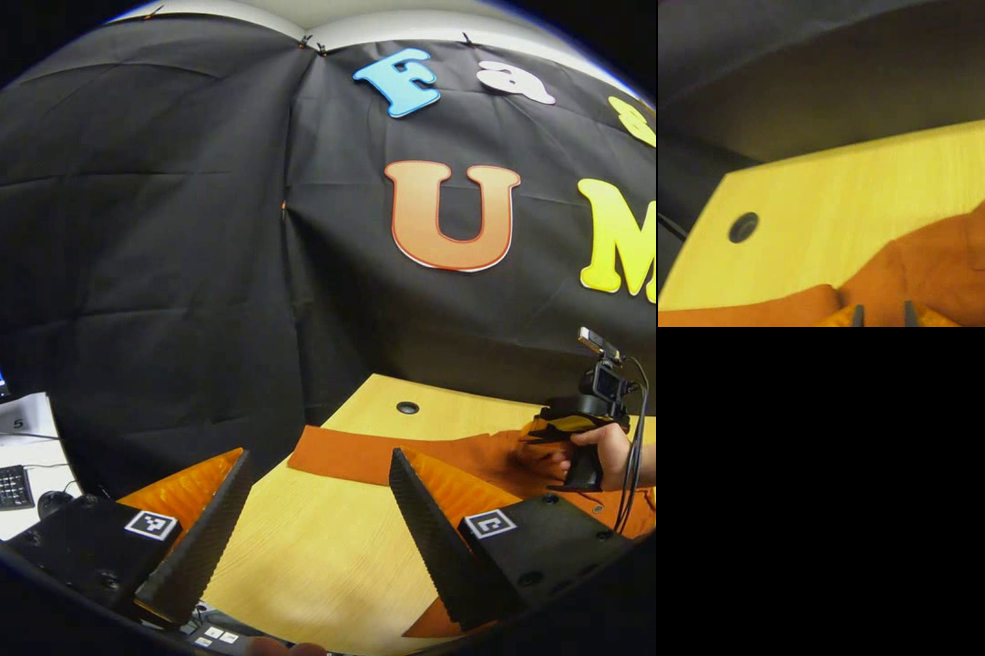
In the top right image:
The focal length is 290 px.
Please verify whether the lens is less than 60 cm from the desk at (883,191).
yes
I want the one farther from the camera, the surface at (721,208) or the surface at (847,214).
the surface at (721,208)
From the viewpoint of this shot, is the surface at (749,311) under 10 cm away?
no
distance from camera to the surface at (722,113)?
37.1 cm
